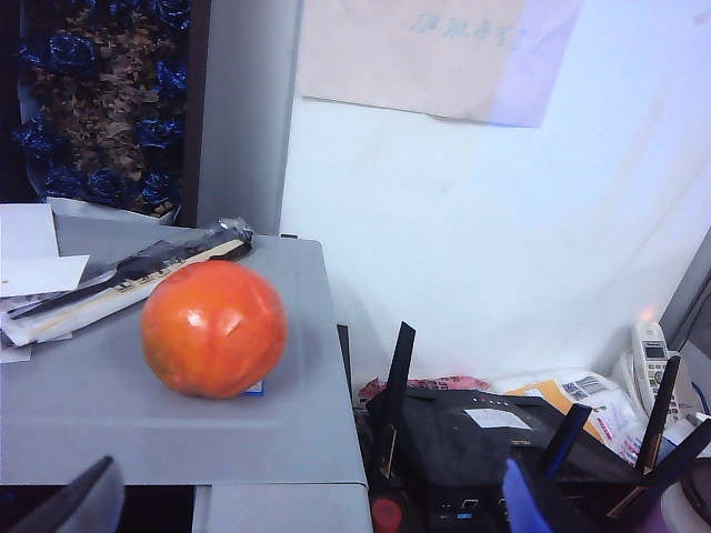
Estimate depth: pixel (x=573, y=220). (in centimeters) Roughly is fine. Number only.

68

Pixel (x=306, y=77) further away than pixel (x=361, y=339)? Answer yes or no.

No.

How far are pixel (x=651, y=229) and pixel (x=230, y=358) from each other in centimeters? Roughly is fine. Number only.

65

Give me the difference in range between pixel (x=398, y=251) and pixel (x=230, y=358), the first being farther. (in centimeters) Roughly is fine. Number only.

41

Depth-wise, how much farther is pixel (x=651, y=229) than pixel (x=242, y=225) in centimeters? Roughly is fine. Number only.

25

